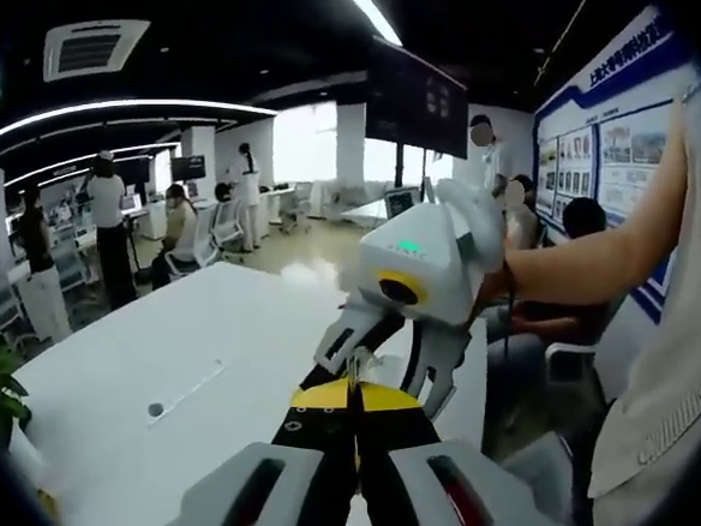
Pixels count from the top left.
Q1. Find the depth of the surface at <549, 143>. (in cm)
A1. 256 centimeters

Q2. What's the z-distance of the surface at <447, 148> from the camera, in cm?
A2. 88 centimeters

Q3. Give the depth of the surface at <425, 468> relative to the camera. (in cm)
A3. 4 centimeters

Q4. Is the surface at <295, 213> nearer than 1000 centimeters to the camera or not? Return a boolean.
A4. True

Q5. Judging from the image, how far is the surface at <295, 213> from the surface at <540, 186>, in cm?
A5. 441 centimeters

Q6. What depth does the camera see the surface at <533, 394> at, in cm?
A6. 98 centimeters

